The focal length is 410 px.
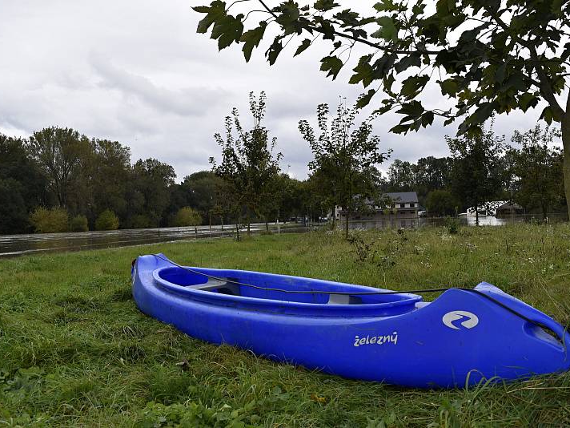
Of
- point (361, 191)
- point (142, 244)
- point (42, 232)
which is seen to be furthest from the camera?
point (42, 232)

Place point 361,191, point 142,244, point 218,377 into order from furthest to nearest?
point 142,244
point 361,191
point 218,377

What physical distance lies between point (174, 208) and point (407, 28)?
64.8 meters

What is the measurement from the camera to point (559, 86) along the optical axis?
264cm

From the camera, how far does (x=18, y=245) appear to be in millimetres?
20618

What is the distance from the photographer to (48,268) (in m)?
9.93

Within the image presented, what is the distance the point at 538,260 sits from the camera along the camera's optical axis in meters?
6.30

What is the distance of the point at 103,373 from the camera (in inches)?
127

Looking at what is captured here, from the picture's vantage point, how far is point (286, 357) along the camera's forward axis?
328 centimetres

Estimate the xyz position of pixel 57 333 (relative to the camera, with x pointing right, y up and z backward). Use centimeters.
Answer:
(-225, -118, -411)

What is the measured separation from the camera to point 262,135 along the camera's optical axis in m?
17.9

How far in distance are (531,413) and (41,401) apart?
2949mm

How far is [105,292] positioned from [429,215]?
52.7 m

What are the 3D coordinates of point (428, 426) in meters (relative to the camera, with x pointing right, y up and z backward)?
(0.75, -1.10, -2.09)

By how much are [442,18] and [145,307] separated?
177 inches

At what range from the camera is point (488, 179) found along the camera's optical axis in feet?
56.6

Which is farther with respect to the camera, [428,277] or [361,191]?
[361,191]

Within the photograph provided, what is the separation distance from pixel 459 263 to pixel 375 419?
16.5ft

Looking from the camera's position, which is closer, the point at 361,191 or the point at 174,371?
the point at 174,371

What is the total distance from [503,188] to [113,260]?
52.9 ft

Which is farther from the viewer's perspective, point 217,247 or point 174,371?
point 217,247

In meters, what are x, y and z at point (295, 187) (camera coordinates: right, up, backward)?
(1.01, 2.38, -37.33)

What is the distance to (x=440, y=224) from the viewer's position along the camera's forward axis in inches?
757
